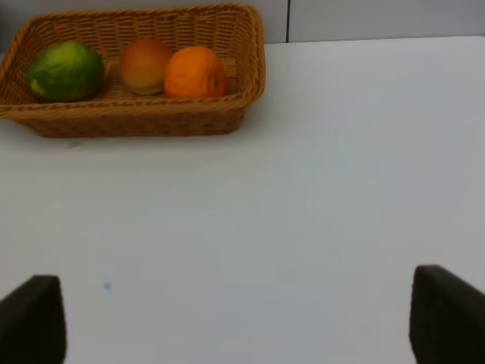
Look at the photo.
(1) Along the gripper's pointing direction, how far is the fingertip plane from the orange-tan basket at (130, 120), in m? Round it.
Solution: 0.42 m in the pointing direction.
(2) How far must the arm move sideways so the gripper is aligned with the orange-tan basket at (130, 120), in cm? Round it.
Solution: It comes to 10 cm to the left.
